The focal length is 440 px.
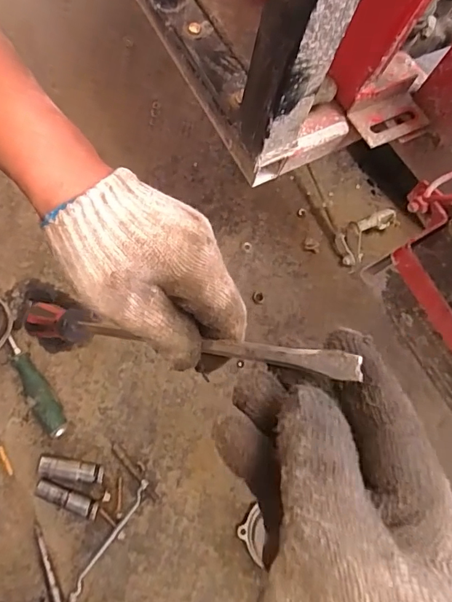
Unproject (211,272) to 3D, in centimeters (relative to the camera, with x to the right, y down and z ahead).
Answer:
(-0.9, -1.8, 24.6)

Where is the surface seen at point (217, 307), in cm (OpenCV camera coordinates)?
(-0.6, 0.0, 25.5)

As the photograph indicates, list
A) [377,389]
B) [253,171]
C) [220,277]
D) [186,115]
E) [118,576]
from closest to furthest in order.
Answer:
1. [377,389]
2. [220,277]
3. [253,171]
4. [118,576]
5. [186,115]

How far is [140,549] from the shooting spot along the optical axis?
593 millimetres

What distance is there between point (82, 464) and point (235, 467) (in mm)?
418

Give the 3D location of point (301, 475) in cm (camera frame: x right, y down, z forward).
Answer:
(2.7, 6.3, 19.7)

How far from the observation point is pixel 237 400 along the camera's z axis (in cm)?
23.9

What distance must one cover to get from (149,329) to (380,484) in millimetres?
128

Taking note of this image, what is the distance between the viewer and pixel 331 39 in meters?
0.251

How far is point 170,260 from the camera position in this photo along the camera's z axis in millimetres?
233

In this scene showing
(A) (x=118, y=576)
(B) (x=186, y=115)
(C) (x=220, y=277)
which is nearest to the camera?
(C) (x=220, y=277)

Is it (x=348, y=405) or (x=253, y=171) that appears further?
(x=253, y=171)

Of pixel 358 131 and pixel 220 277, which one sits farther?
pixel 358 131

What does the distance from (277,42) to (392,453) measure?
0.228 meters

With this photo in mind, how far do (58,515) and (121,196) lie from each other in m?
0.489

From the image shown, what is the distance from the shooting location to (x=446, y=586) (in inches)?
7.36

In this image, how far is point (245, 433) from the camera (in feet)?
0.750

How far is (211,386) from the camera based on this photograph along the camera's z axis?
0.640 metres

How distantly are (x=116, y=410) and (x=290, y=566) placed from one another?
46.7 centimetres

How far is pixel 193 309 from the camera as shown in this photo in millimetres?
255

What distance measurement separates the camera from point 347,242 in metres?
0.682

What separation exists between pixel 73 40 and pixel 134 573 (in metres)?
0.850

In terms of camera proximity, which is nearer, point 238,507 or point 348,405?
point 348,405
